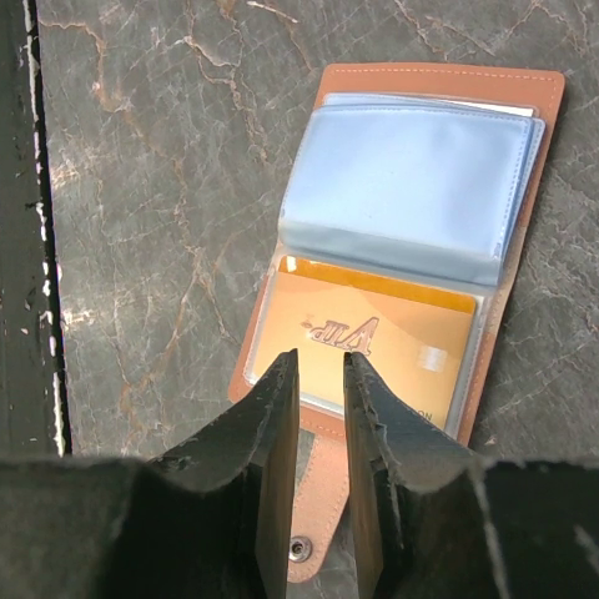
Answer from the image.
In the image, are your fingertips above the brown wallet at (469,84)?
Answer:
no
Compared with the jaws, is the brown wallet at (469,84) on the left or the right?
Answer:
right
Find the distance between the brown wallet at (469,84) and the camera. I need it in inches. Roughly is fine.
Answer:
roughly 8 inches
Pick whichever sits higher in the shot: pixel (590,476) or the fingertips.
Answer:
the fingertips
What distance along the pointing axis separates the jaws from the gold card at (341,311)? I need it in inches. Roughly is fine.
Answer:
roughly 2 inches
